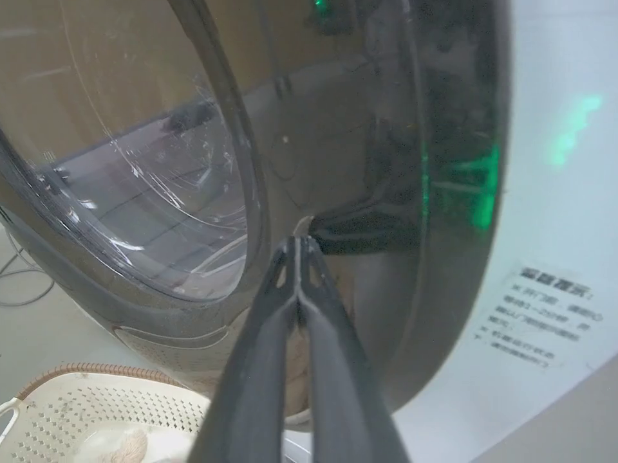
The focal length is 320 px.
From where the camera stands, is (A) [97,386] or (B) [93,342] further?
(B) [93,342]

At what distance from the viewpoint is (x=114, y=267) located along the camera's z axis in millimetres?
318

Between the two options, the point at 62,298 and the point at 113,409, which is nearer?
the point at 113,409

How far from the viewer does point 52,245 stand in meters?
0.324

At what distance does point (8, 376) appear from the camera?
0.548 m

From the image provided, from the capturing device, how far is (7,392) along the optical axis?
527 millimetres

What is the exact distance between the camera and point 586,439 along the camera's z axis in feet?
1.692

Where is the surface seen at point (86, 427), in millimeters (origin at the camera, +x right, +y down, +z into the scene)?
(-355, 315, 472)

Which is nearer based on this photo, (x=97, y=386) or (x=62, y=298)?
(x=97, y=386)

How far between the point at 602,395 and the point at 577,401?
0.190ft

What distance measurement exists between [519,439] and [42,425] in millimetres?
730

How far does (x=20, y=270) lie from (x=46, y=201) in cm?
62.8

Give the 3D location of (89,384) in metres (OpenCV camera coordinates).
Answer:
(-0.319, 0.224, 0.434)

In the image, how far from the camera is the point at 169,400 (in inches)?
17.52

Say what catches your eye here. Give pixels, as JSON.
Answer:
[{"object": "door", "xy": [346, 160]}, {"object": "washing machine", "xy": [578, 193]}]

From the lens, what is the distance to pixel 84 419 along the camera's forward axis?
466mm

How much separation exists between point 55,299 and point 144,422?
0.403 meters

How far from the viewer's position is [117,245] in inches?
12.79
